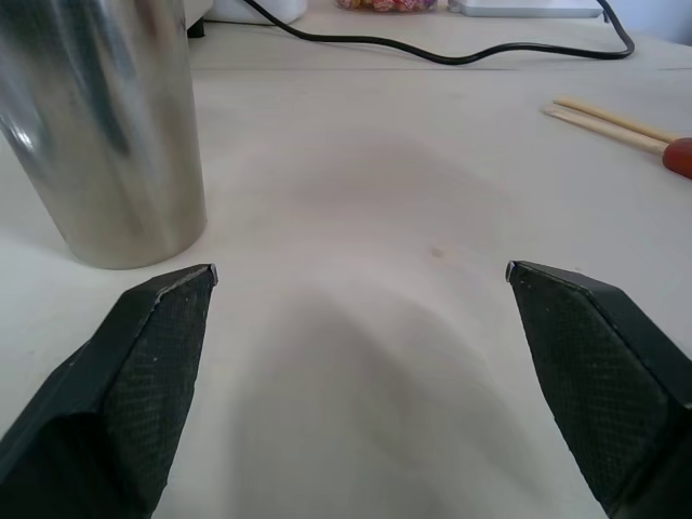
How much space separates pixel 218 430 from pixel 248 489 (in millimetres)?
16

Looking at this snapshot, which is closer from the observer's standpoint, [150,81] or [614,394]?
[614,394]

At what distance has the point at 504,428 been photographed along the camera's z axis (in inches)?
4.03

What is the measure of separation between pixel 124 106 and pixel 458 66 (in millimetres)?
305

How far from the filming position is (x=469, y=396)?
0.11 metres

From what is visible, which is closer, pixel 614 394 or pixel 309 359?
pixel 614 394

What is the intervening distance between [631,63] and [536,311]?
0.38m

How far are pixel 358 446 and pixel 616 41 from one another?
0.49 meters

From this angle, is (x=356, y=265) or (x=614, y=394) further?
(x=356, y=265)

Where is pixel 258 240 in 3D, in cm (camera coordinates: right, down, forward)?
(-3.0, -0.6, 15.9)

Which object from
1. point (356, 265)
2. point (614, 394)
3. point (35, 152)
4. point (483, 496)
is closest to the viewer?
point (614, 394)

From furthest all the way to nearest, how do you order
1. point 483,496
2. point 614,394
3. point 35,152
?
1. point 35,152
2. point 483,496
3. point 614,394

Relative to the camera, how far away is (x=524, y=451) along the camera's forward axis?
0.10m

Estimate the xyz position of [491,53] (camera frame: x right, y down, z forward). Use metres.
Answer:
(0.123, -0.166, 0.344)

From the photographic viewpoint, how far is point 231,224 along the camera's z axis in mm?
165

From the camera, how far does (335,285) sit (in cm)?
14.1

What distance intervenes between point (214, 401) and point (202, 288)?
0.03 m

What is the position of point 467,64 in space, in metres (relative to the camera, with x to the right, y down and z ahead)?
(0.105, -0.160, 0.351)

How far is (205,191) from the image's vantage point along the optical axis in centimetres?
17.9

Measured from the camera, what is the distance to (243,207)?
174 millimetres

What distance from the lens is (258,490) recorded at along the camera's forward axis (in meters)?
0.09

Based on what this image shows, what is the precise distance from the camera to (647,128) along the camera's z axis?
0.24 metres

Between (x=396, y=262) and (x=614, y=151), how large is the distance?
0.16 m
